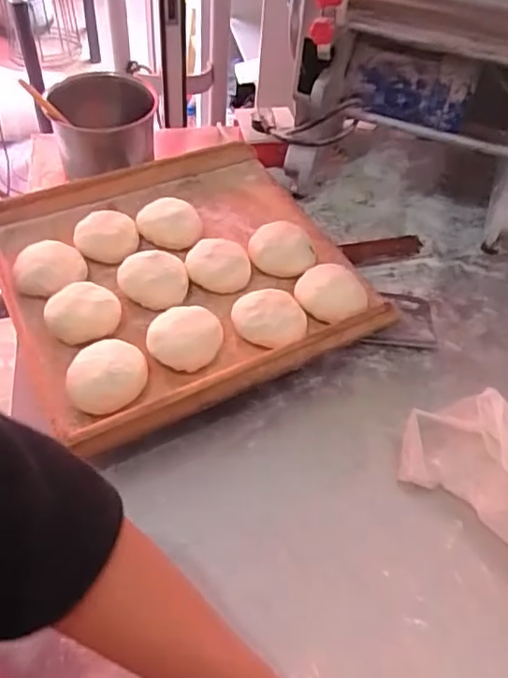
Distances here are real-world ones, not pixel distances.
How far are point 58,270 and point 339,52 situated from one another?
0.446 meters

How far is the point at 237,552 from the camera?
0.540m

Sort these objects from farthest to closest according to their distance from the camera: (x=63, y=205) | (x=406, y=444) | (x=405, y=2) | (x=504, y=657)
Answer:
(x=63, y=205) → (x=405, y=2) → (x=406, y=444) → (x=504, y=657)

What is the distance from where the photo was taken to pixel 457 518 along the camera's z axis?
0.567 m

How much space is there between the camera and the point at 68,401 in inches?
22.01

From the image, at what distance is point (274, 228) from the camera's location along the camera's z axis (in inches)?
27.46

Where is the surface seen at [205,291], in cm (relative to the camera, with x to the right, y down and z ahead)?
(-5.7, -5.7, 68.2)

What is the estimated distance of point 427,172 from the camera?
2.828 feet

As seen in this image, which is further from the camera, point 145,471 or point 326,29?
point 326,29

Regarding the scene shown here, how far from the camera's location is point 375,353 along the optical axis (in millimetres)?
687

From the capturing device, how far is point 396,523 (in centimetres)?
56.6

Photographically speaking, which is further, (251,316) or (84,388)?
(251,316)

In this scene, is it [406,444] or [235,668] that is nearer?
[235,668]

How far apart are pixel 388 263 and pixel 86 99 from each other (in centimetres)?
50.3

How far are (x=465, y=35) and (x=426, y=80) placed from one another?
0.450ft

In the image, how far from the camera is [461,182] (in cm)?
97.6

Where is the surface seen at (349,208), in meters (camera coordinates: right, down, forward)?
(0.140, -0.194, 0.852)

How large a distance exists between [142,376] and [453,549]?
0.332 metres

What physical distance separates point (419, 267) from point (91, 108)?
0.528 metres

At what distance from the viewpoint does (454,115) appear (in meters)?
0.789

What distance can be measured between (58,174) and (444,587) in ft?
2.443

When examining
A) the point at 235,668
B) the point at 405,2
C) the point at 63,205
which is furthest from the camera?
the point at 63,205

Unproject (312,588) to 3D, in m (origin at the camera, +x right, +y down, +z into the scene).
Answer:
(0.052, 0.219, 0.527)
